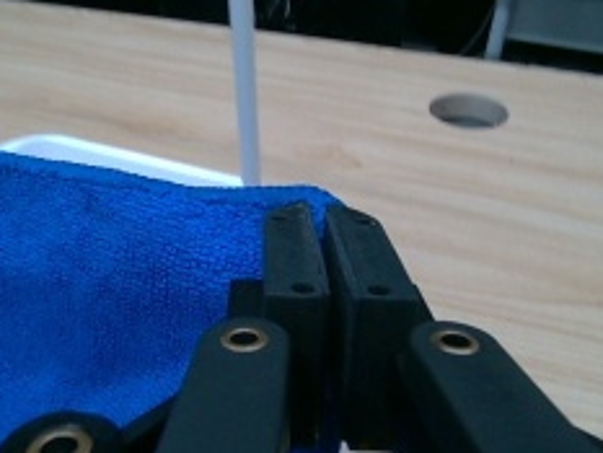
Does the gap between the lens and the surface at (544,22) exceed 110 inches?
no
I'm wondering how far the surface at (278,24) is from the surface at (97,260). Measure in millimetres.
The straight-line distance between the surface at (97,260) and the surface at (278,24) is 1785 millimetres.
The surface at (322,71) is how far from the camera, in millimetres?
The distance between the lens and the surface at (322,71) is 422 millimetres.
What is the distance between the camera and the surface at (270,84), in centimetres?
The camera is separated from the surface at (270,84) by 40.7 centimetres.
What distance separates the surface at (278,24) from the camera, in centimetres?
The surface at (278,24) lies at roughly 181.3 centimetres from the camera.
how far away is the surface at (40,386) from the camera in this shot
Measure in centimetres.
In camera coordinates, the surface at (40,386) has a depth of 16.0 centimetres.
